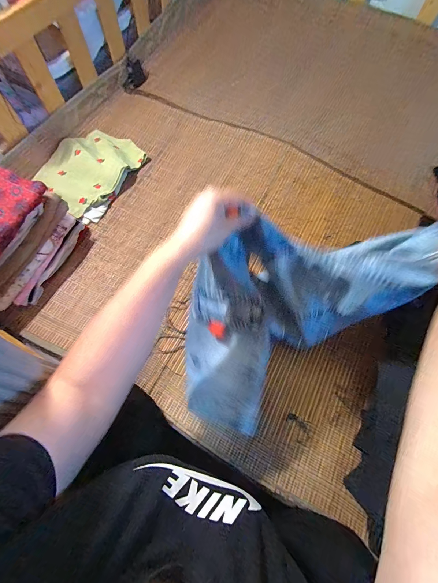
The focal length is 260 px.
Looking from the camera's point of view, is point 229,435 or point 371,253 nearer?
point 371,253

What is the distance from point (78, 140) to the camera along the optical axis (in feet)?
2.332

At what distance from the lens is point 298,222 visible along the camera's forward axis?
2.206 feet

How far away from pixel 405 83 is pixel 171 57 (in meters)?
0.775

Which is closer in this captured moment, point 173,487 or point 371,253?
point 173,487

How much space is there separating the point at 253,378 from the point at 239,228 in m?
0.244

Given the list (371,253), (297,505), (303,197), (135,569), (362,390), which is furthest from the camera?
(303,197)

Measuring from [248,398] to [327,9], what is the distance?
1.289 meters

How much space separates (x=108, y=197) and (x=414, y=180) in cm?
84.0

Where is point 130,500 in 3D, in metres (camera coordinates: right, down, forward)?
(-0.084, 0.198, 0.247)

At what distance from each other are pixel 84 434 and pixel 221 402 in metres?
0.221

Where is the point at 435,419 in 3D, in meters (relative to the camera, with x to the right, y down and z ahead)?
(0.214, 0.126, 0.257)

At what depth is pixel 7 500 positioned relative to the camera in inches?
7.45

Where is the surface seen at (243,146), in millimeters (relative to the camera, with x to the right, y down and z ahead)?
(68, -408, 730)

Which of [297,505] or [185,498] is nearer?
[185,498]

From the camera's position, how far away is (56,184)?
653mm

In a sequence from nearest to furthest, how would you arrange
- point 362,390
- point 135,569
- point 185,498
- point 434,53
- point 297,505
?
point 135,569 → point 185,498 → point 297,505 → point 362,390 → point 434,53

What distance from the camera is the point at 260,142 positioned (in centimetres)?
72.7

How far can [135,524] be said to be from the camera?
231 mm

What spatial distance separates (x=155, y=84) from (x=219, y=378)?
3.015ft

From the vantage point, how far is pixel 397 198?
26.84 inches

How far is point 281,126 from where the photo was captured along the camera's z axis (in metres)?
0.788

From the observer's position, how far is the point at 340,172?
27.40 inches
